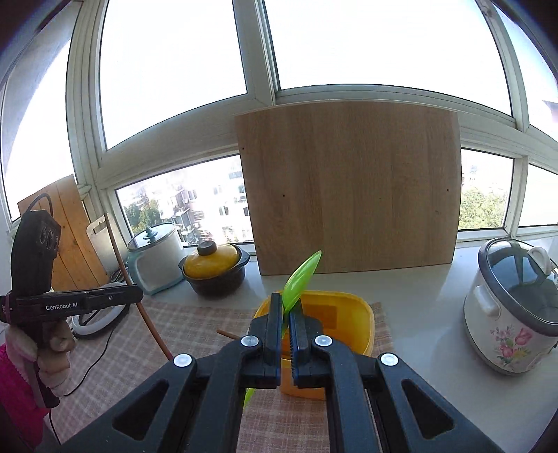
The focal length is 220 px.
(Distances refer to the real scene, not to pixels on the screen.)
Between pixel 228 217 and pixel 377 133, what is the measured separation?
0.489 m

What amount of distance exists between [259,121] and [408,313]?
0.521 m

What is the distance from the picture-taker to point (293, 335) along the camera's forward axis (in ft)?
0.275

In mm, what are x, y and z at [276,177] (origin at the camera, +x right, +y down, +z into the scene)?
(-9, -143, 464)

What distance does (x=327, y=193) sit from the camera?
0.460 meters

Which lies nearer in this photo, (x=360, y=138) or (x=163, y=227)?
(x=360, y=138)

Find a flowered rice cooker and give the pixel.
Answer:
(513, 307)

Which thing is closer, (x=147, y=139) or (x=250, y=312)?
(x=250, y=312)

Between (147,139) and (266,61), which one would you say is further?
(147,139)

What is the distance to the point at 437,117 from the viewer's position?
338 millimetres

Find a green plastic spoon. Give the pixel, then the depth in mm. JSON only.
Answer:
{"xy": [302, 279], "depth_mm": 120}

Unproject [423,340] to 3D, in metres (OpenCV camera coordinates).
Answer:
(0.266, 0.185, 0.300)

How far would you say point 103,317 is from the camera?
0.407 metres

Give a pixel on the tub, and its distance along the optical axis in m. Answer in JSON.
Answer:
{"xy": [349, 314], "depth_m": 0.269}

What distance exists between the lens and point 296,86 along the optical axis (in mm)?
442

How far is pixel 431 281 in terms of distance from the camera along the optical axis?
42.6 cm

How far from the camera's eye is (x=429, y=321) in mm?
333

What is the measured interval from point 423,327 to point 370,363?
0.378m

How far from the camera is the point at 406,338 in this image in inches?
12.50

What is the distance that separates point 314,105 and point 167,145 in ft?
1.334
